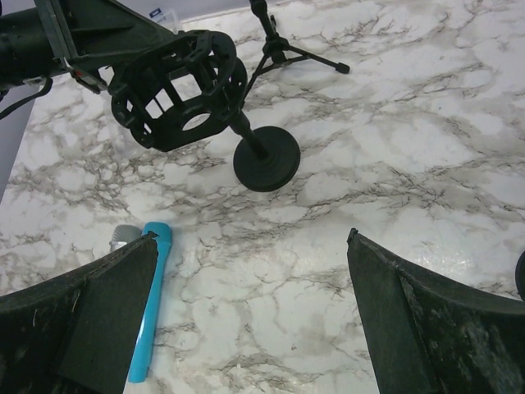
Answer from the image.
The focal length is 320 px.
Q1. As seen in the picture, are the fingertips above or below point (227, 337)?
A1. Above

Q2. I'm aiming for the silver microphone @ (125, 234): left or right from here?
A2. Left

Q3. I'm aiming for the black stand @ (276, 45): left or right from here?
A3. Right

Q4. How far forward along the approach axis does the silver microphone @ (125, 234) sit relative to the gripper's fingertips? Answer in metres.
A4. 0.211 m

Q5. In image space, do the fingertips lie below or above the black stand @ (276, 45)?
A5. Below

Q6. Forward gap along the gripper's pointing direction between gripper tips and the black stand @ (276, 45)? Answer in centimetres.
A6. 42.5 cm

